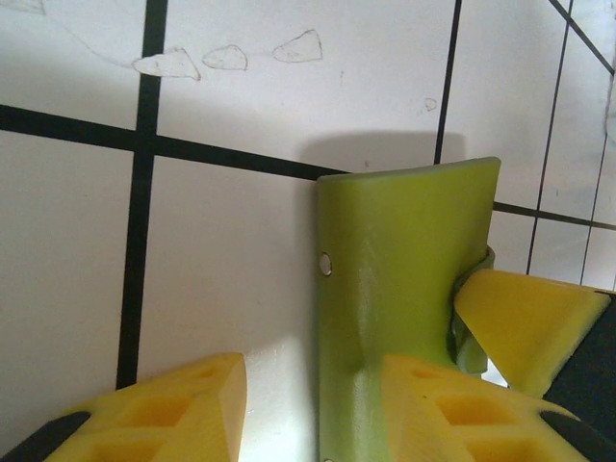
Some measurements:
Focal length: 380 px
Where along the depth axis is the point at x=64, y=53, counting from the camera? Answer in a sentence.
The distance from the camera to the point at x=64, y=53 comes out to 6.4 cm.
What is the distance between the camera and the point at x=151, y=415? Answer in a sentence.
Looking through the camera, the point at x=151, y=415 is about 7.3 cm away.
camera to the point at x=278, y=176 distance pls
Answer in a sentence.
The picture puts the point at x=278, y=176 at a depth of 9.4 cm.
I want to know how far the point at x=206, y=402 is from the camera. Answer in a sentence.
The point at x=206, y=402 has a depth from the camera of 6.8 cm.
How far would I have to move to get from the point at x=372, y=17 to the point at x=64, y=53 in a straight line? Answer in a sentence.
distance from the point at x=372, y=17 to the point at x=64, y=53 is roughly 8.0 cm
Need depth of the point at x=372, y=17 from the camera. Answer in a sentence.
The depth of the point at x=372, y=17 is 10.7 cm.
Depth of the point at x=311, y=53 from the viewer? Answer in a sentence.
From the viewpoint of this photo, the point at x=311, y=53 is 9.5 cm away.
